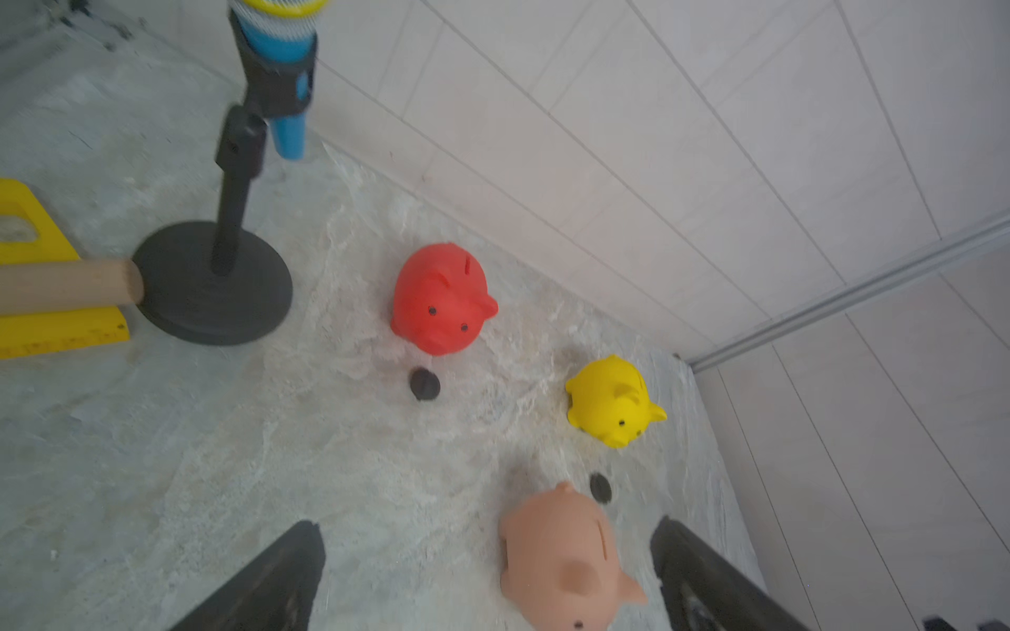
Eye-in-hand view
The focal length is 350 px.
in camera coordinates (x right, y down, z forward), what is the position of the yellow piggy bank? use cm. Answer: 15.9, 9.7, 45.9
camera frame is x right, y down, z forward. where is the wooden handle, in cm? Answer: -25.0, -3.1, 22.8
